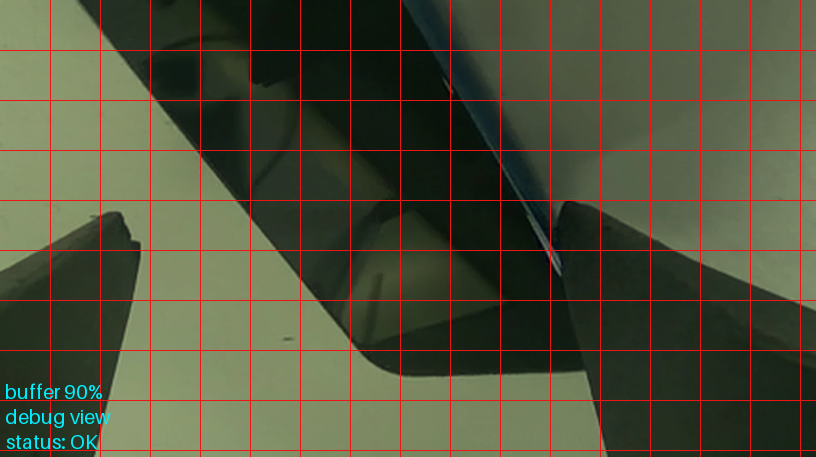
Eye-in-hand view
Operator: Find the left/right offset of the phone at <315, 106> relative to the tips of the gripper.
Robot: 0.6 centimetres to the left
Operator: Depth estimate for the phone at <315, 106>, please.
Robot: 15.5 centimetres
